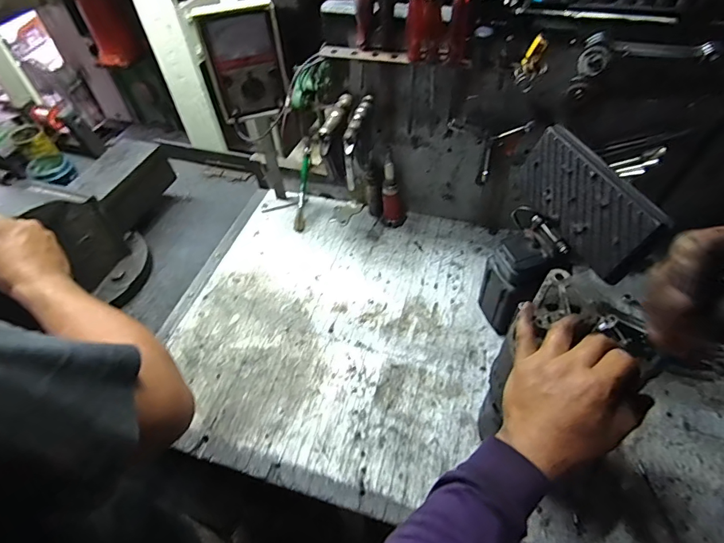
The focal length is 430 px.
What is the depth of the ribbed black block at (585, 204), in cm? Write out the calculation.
Opposite edges: (530, 152), (649, 254)
True size ≈ 20.7 cm
Apparent size = √((649 − 530)² + (254 − 152)²) = 157 px
Distance from the camera = focal length × true size ÷ apparent size = 430 × 20.7 ÷ 157 = 56.7 cm
